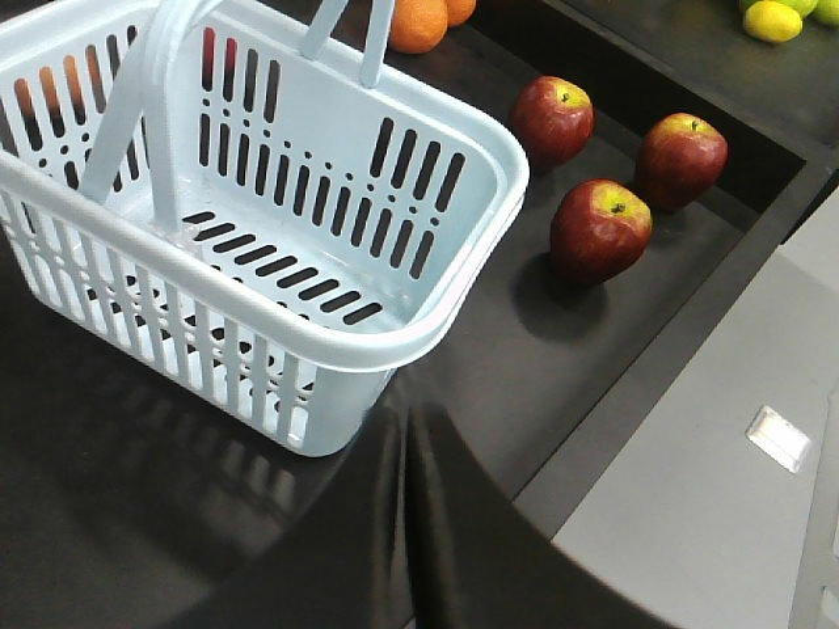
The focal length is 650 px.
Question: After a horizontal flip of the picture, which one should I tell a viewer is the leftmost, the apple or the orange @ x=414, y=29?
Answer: the apple

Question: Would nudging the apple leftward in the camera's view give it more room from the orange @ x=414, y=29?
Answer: no

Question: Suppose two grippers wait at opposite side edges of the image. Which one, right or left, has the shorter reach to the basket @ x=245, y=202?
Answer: left

